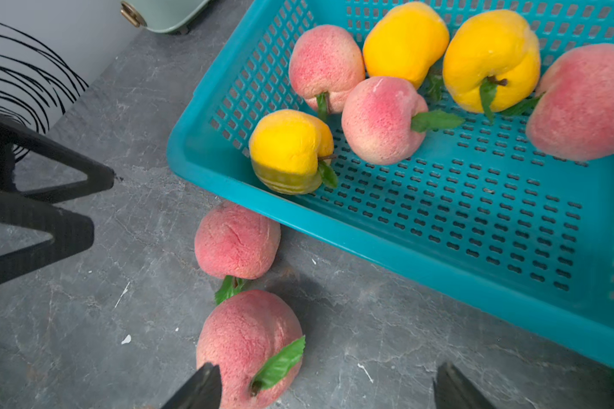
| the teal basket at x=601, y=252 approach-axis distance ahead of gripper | 11 cm. |
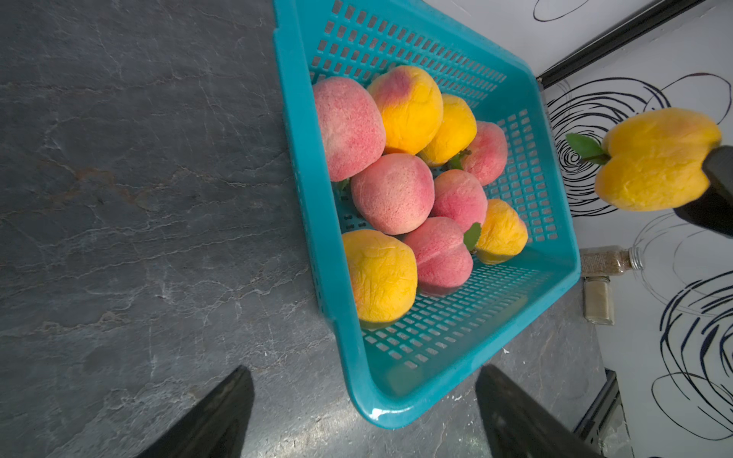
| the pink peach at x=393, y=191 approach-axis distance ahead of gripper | 14 cm. |
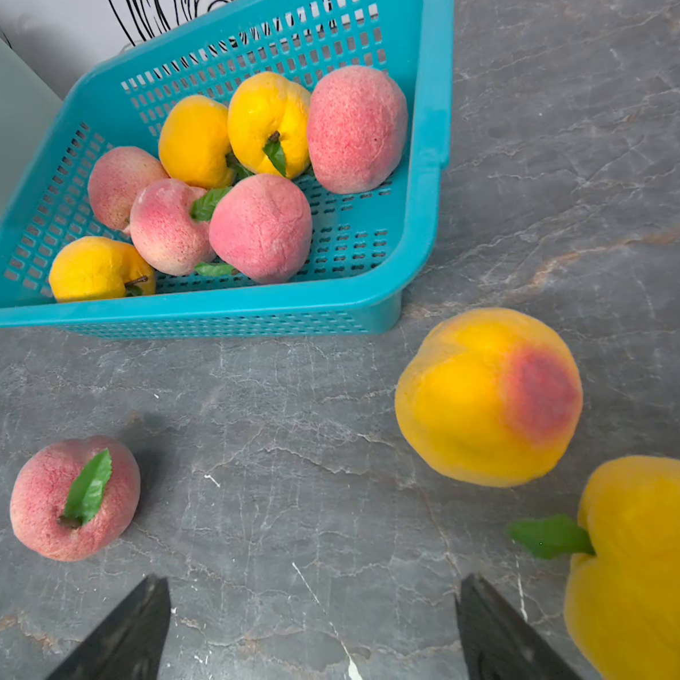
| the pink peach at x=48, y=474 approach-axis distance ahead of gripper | 11 cm. |
